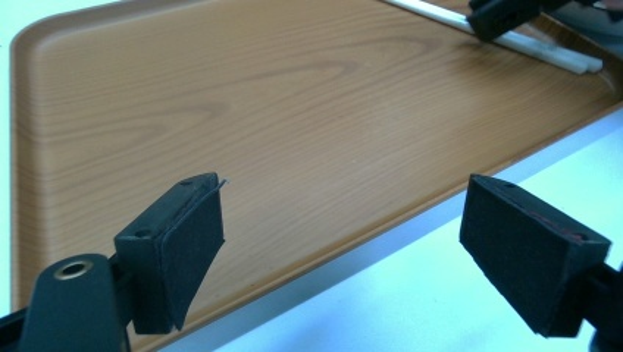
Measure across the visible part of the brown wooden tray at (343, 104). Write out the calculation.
True size ≈ 27.4 cm
Edge pixels: (13, 165), (506, 165)
Size in pixels = 506 - 13 = 493 px
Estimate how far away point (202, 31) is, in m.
0.253
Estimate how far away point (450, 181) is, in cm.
17.7
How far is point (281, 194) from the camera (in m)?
0.170
